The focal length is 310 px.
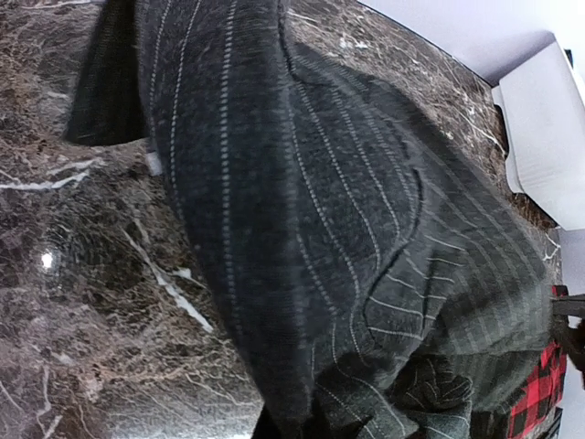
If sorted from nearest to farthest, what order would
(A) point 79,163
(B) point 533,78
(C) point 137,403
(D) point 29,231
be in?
(C) point 137,403 < (D) point 29,231 < (A) point 79,163 < (B) point 533,78

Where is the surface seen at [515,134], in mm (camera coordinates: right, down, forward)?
(374, -139, 401)

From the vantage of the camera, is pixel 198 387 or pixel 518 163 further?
pixel 518 163

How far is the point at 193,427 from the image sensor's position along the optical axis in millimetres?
172

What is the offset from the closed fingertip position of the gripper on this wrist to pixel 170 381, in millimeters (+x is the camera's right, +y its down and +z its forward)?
(-75, 49, 81)

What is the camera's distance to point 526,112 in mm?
379

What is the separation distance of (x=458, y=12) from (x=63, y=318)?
0.582m

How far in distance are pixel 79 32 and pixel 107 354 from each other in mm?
242

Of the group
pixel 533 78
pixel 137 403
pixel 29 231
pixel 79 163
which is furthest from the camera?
pixel 533 78

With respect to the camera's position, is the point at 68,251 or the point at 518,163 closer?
the point at 68,251

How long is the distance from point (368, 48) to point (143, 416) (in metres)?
0.382

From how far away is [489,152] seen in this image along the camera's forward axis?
0.400 metres

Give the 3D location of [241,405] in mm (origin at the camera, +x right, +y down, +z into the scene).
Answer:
(-29, 127, 189)

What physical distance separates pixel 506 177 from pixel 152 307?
0.512m

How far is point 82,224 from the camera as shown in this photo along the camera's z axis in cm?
16.9

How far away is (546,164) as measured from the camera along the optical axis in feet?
1.115

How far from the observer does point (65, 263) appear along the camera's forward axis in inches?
6.31

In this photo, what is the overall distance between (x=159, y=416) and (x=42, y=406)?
80 mm

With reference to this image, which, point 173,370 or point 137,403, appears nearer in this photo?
point 137,403

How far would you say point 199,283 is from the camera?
0.641ft

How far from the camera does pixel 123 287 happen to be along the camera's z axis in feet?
0.570

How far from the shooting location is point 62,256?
160 millimetres

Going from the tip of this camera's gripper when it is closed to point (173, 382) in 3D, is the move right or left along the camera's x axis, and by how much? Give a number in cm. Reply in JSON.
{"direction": "left", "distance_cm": 7.4}

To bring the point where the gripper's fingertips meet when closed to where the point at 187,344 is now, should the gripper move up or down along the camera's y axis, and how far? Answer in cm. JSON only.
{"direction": "down", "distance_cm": 2.5}

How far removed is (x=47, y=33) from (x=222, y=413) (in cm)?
31.9

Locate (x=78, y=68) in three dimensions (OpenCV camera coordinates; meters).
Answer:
(-0.155, -0.114, 0.181)

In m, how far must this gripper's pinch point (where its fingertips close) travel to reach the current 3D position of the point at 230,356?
0.114
